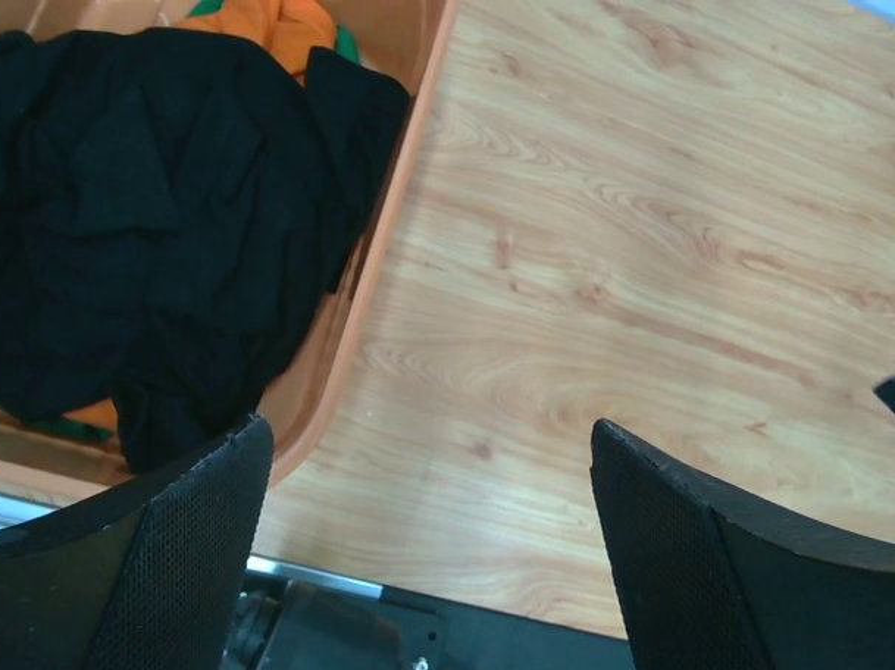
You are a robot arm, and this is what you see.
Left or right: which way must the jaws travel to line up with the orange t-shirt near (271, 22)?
left
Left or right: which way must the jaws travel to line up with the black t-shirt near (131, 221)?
left
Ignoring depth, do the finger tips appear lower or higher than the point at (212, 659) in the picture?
higher
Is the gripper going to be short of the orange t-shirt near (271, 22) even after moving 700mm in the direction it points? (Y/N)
N
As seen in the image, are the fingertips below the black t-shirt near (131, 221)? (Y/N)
Y
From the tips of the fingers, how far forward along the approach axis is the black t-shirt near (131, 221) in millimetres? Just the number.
181
